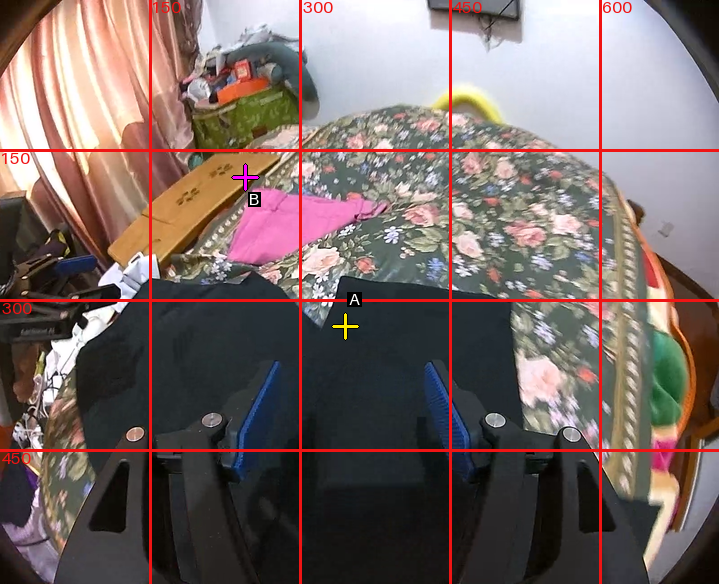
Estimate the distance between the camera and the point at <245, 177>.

Around 25.8 inches.

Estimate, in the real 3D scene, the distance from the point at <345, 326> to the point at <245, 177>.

I'd say 24.0 inches.

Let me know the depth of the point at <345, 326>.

It's roughly 9.4 inches from the lens.

